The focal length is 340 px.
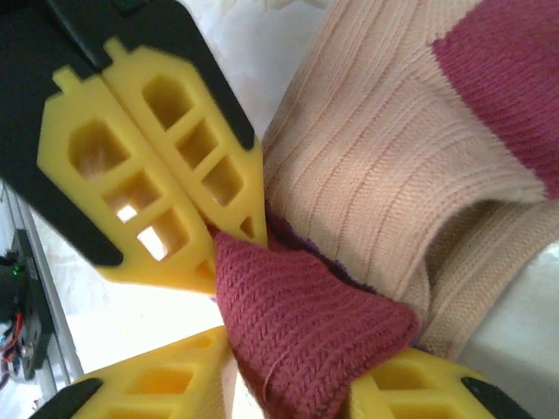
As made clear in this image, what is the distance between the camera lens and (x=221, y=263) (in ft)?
0.28

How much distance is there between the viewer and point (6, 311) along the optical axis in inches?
13.91

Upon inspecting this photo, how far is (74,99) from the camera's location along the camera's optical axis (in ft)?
0.22

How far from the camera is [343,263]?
3.63 inches

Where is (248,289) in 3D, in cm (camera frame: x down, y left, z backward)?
(1.7, 0.7, -7.9)

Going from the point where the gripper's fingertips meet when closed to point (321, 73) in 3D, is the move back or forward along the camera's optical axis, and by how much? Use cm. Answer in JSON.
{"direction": "forward", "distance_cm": 2.2}

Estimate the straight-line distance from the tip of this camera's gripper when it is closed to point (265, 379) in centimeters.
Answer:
2.4

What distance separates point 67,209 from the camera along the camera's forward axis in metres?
0.07

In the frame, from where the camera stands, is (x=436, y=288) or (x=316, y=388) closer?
(x=316, y=388)

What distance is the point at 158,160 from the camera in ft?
0.25

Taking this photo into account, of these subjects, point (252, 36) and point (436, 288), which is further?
point (252, 36)

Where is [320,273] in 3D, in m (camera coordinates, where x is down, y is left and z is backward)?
(0.015, -0.010, -0.087)

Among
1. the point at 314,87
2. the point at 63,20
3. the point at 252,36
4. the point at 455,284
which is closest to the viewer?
the point at 63,20

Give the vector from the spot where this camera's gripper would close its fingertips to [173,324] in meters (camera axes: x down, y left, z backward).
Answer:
(0.022, 0.055, -0.082)

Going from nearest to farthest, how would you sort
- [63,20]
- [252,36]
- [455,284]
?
[63,20] → [455,284] → [252,36]

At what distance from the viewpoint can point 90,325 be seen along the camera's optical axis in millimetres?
255

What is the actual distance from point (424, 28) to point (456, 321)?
7.9 centimetres

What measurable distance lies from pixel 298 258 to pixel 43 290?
374mm

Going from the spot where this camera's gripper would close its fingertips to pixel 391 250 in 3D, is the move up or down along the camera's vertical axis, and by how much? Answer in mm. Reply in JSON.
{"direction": "up", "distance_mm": 27}

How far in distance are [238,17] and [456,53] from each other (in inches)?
4.49

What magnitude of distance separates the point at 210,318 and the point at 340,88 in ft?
0.36

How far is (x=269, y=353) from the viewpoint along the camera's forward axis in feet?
0.23

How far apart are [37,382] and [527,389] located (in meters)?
0.41

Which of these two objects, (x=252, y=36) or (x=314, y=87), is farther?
(x=252, y=36)

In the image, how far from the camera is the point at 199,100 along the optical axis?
0.08m

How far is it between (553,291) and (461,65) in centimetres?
5.5

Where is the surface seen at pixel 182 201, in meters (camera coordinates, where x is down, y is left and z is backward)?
(-0.003, 0.023, -0.082)
